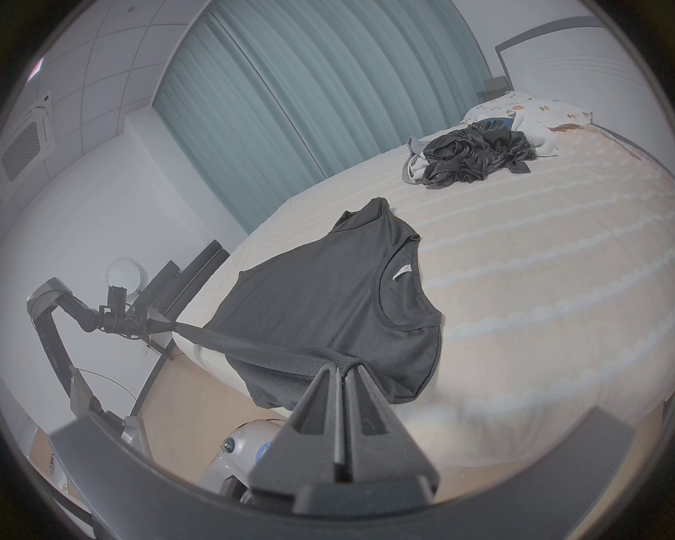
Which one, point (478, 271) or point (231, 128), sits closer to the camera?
point (478, 271)

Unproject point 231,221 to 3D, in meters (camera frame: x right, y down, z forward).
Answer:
(-1.528, -0.711, 2.377)

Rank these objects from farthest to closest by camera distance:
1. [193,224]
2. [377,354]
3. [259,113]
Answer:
[193,224] > [259,113] > [377,354]

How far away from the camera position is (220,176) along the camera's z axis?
195.6 cm

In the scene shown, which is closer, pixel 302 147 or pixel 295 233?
pixel 295 233

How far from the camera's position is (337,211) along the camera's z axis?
62.7 cm

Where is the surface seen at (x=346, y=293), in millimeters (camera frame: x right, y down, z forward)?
(15, 38, 293)

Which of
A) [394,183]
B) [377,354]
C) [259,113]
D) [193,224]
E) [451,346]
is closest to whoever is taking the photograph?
[451,346]

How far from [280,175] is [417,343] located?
7.014ft

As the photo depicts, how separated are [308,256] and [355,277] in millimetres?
189

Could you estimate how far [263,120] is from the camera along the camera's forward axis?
56.57 inches

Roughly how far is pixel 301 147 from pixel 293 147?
0.091 m

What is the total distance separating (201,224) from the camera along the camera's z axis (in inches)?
81.18

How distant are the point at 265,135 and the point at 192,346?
6.499 feet

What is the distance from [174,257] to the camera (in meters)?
1.828

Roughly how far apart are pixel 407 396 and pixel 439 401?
0.098 feet

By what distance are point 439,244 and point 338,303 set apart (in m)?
0.186

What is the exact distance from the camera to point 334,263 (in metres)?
0.374

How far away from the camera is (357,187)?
2.458 ft

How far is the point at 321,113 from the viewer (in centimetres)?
131.6

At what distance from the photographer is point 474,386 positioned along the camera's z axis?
4.69 inches

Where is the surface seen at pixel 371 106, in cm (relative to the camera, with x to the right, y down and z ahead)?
(28.5, -134.6, 117.7)

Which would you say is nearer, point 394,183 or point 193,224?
point 394,183
